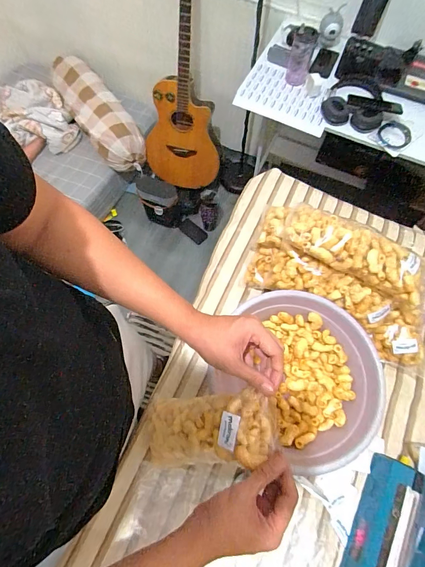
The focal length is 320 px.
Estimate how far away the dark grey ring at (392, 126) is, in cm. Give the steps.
Endpoints: (376, 135), (411, 135)
Actual size ≈ 10.3 cm
Apparent size = 411 - 376 = 35 px
Distance from the camera = focal length * actual size / apparent size = 320 * 10.3 / 35 = 94.2 cm
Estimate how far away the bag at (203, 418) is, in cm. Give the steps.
Endpoints: (148, 433), (277, 429)
Actual size ≈ 20.1 cm
Apparent size = sqrt((277 - 148)^2 + (433 - 429)^2) = 129 px
Distance from the camera = focal length * actual size / apparent size = 320 * 20.1 / 129 = 49.9 cm
